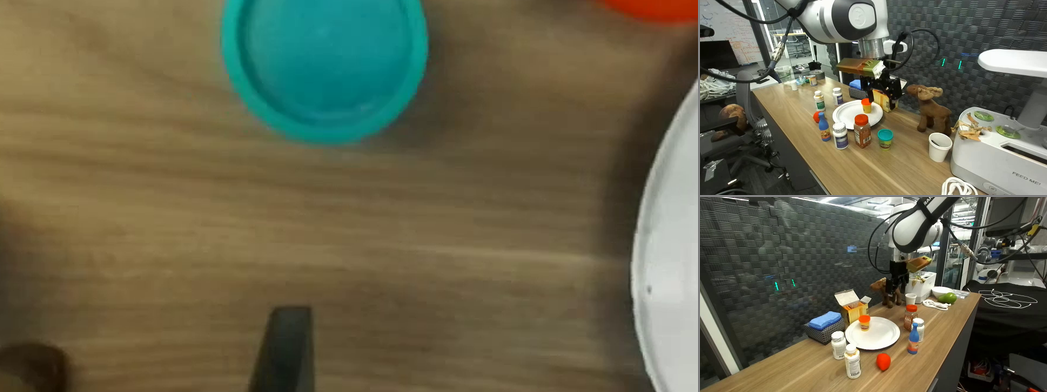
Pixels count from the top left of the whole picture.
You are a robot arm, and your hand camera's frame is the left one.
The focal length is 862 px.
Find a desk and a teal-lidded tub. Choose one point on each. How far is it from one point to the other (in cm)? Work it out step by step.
Desk: pixel (472, 192), depth ≈ 27.7 cm
Teal-lidded tub: pixel (324, 36), depth ≈ 21.1 cm
Offset in the image plane ≈ 5.6 cm
Depth offset = 27.7 - 21.1 = 6.6 cm
Total distance = √(offset in the image plane² + depth offset²) = √(5.6² + 6.6²) = 8.7 cm
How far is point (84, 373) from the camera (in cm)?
31.7
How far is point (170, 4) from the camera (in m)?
0.262
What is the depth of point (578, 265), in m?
0.285
